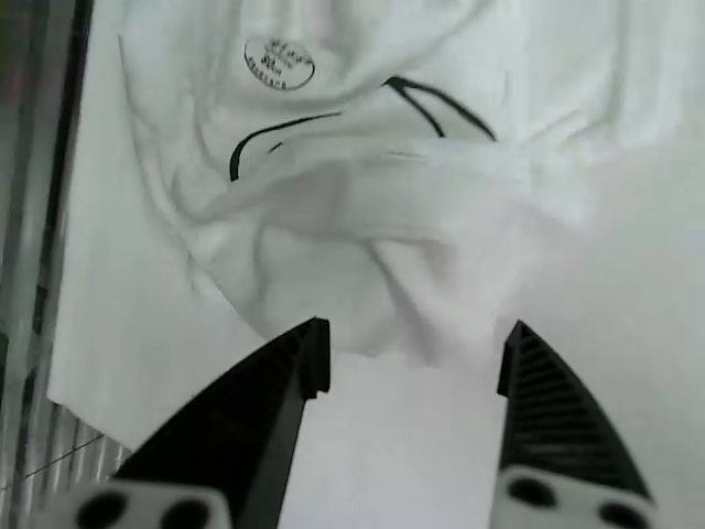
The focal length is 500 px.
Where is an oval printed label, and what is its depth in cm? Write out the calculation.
Position in the image: (278, 62)
Edges: (243, 59), (314, 71)
Size in the image = √((314 - 243)² + (71 - 59)²) = 72 px
Actual size ≈ 2.8 cm
Distance from the camera = focal length · actual size / size in the image = 500 · 2.8 / 72 = 19.4 cm
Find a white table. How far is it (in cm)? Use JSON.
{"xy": [617, 331], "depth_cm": 16.9}
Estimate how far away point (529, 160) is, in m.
0.168
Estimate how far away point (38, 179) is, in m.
0.236
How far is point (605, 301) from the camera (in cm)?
16.8
